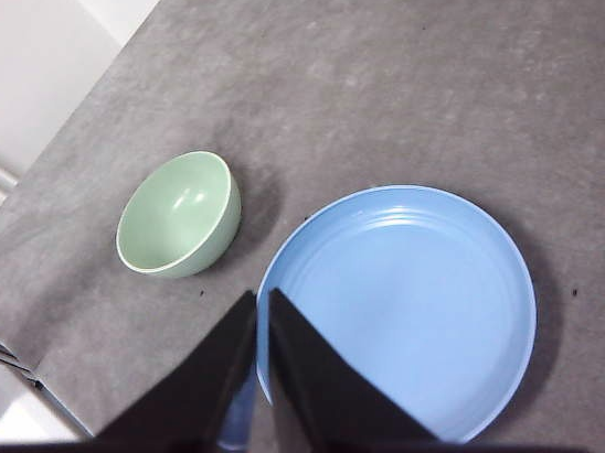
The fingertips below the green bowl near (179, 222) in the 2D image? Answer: yes
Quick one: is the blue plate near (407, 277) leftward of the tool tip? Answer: no
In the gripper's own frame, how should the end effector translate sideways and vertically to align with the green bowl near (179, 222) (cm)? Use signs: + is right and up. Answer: (-8.9, -16.1)
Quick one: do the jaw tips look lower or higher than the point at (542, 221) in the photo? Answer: lower
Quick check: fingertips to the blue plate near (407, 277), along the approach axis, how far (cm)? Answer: 21.9
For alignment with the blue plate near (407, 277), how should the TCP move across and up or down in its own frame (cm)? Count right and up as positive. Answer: (11.0, -12.6)
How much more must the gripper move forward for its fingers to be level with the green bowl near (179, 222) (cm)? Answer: 38.9
